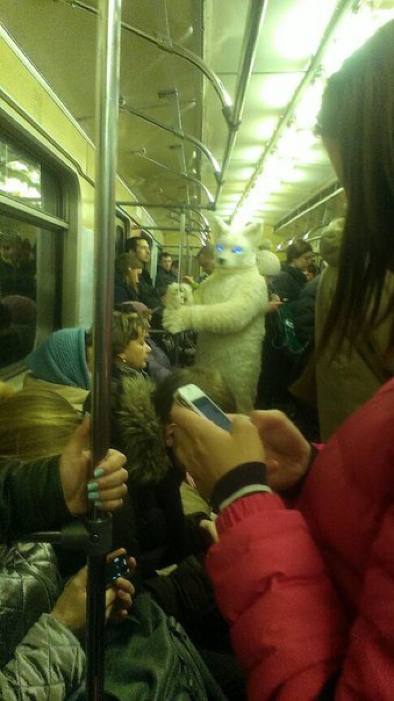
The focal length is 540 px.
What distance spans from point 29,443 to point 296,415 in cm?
200

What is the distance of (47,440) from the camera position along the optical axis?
1379mm

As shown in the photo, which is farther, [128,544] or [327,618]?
[128,544]

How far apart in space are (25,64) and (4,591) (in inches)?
101

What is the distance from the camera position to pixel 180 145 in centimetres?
423

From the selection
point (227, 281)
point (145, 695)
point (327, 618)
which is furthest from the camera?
point (227, 281)

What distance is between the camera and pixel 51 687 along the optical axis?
0.84m

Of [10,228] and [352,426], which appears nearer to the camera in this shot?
[352,426]

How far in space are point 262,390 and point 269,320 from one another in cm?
45

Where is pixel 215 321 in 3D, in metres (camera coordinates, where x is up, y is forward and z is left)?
(0.16, 2.90, -0.10)

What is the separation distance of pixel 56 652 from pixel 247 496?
0.49 metres

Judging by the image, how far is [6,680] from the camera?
0.82 metres

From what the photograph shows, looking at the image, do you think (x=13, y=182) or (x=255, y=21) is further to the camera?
(x=13, y=182)

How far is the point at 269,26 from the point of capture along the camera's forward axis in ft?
8.69

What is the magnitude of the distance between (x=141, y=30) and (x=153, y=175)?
3539 millimetres

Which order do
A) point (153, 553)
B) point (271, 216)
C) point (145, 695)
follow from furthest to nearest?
1. point (271, 216)
2. point (153, 553)
3. point (145, 695)

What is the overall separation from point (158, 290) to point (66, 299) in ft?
7.72

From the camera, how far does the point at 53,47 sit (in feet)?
8.37

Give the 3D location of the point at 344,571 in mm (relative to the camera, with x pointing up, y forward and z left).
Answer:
(-248, 610, -166)

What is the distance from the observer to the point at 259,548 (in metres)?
0.61

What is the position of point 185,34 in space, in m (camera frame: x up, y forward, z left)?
(1.44, 2.46, 0.05)

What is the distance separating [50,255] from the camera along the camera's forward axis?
3.71 m

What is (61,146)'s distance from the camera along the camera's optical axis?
3287mm
